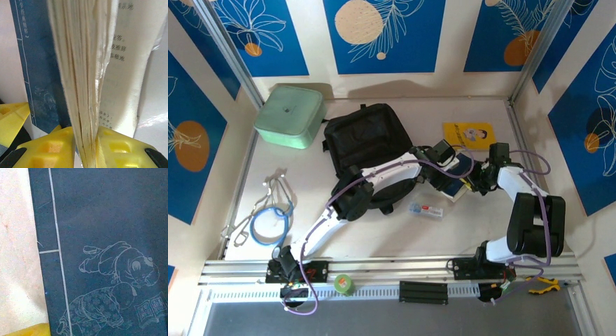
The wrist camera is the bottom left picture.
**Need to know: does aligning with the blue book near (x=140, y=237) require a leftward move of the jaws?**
no

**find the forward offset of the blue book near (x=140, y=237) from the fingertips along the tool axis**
approximately 0.016 meters

